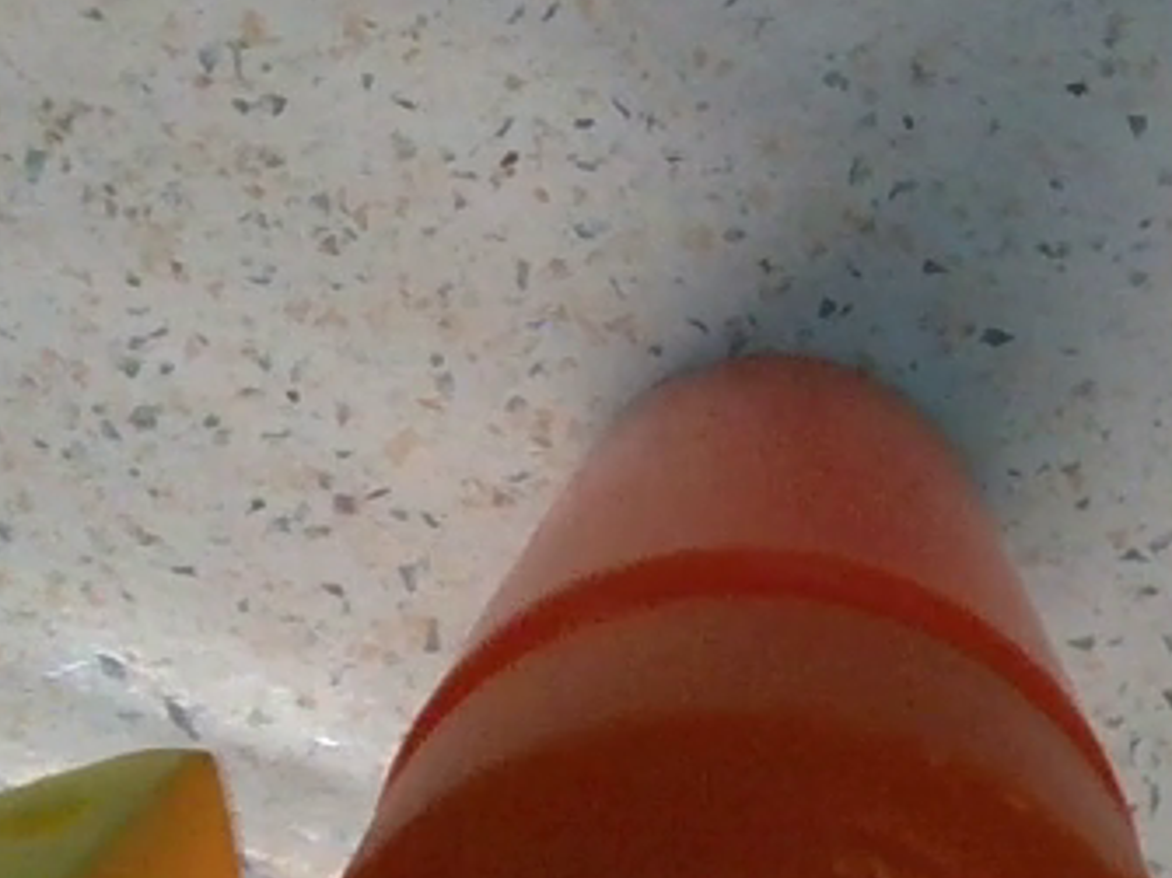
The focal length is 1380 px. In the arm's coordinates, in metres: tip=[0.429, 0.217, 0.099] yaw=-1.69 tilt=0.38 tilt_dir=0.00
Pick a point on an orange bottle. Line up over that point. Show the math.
Orange bottle: at (746, 844)
Where the gripper would land: (746, 816)
Gap right in the picture ≈ 0.001 m
Gap up in the picture ≈ 0.011 m, ignoring height (the point only appears below the landing spot because of the viewpoint)
Picture right, in the arm's axes = (cos(yaw), sin(yaw)) = (cos(-1.69), sin(-1.69)) = (-0.119, -0.993)
Picture up, in the arm's axes = (-sin(yaw), cos(yaw)) = (0.993, -0.119)
Move = gap right · picture right + gap up · picture up = 0.001 · (-0.119, -0.993) + 0.011 · (0.993, -0.119) = (0.011, -0.002) m
Goal = tip + move = (0.429, 0.217) + (0.011, -0.002) = (0.440, 0.215) m
Distance to move = √(0.011² + (-0.002)²) = 0.011 m
Lined up to begin with (within 0.02 m)? 0.011 < 0.02, so yes
